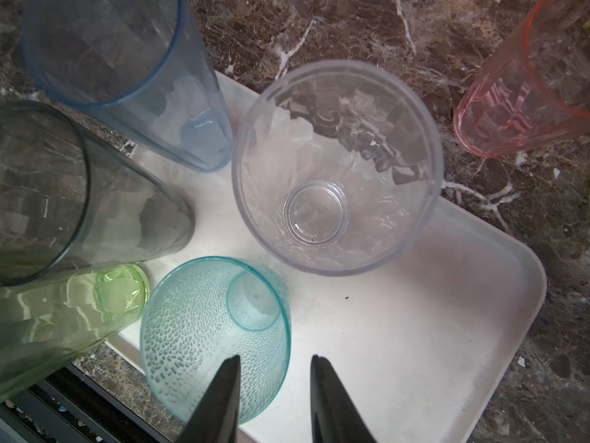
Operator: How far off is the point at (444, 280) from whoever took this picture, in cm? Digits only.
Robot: 23.2
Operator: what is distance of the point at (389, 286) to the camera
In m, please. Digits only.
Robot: 0.233
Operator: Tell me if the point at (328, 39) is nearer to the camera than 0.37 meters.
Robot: Yes.
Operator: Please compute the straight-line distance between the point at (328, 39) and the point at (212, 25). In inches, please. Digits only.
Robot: 4.9
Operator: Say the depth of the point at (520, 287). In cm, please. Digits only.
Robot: 22.9
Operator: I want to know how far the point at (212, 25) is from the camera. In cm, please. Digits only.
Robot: 26.8
